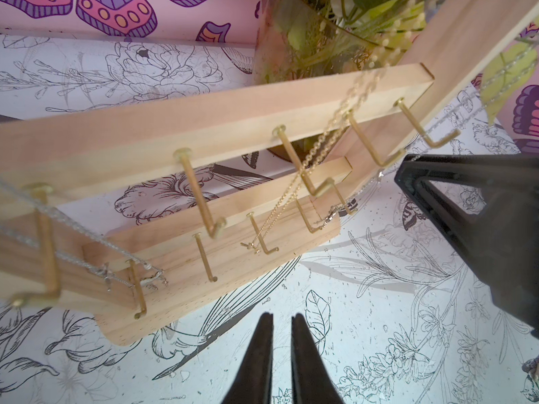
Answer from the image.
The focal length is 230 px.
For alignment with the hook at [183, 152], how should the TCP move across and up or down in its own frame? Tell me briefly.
Shift 3.6cm left and 6.5cm up.
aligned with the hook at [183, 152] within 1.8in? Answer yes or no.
No
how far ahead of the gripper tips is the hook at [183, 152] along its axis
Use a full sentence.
In the gripper's forward direction, the gap from the tips to the hook at [183, 152] measures 1.6cm.
